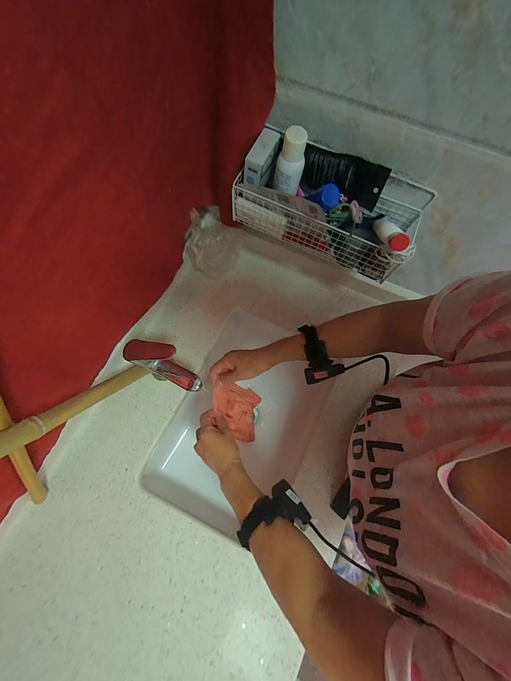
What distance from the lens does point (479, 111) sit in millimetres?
320

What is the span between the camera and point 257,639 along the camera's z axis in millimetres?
466

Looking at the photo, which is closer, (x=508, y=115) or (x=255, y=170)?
(x=508, y=115)

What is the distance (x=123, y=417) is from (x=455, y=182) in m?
0.746

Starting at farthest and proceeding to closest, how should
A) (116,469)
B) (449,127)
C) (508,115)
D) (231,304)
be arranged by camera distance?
(231,304), (116,469), (449,127), (508,115)

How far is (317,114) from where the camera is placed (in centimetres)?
38.5

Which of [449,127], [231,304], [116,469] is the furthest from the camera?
[231,304]

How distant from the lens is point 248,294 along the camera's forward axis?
2.190ft

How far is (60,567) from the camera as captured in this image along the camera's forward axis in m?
0.487

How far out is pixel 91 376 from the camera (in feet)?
1.619

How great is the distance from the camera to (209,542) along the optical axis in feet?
1.651

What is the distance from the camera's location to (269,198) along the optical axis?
0.426 meters

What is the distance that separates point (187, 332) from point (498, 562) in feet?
1.948

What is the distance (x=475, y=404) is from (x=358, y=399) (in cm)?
37.9

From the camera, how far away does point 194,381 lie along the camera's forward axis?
1.613ft

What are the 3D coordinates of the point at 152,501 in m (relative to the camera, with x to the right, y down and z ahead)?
(-0.209, 0.324, 0.521)

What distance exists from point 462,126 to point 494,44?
3.18 inches

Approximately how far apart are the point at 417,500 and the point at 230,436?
1.023 feet

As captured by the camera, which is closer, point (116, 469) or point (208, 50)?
point (208, 50)

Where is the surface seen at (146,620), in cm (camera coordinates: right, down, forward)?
(-19.6, 50.2, 46.3)

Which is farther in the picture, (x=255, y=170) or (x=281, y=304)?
(x=281, y=304)

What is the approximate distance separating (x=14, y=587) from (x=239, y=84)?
923 millimetres

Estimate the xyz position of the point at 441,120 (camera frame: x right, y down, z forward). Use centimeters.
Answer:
(24.3, -28.8, 33.7)
